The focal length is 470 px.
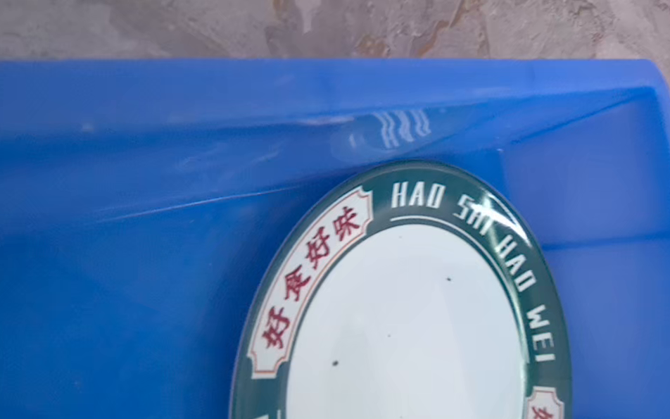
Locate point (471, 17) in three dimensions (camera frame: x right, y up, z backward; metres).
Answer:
(0.084, 0.109, -0.276)

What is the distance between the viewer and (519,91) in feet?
0.440

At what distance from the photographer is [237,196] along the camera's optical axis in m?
0.182

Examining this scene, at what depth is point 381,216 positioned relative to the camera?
200mm

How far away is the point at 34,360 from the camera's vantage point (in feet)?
0.501

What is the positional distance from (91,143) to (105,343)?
0.092m

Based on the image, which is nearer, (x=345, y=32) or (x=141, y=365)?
(x=141, y=365)

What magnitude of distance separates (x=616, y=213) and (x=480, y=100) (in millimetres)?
131

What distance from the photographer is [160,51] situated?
0.617 ft

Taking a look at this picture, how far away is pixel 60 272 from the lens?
0.521ft

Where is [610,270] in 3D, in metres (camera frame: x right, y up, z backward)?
(0.139, -0.029, -0.217)

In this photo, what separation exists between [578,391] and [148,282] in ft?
0.715

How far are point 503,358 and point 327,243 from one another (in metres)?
0.110

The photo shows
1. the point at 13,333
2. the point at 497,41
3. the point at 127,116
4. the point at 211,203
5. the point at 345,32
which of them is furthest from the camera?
the point at 497,41

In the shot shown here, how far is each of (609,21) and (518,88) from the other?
0.315 m

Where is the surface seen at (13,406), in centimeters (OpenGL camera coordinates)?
(-8.4, -5.0, -14.9)

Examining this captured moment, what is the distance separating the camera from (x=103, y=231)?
16.5 cm

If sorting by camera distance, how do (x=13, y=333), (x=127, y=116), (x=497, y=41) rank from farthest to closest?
(x=497, y=41) > (x=13, y=333) > (x=127, y=116)

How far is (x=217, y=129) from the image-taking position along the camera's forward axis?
0.095 meters

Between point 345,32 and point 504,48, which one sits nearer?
point 345,32

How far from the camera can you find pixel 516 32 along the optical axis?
298 millimetres

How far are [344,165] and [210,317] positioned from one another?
0.225ft
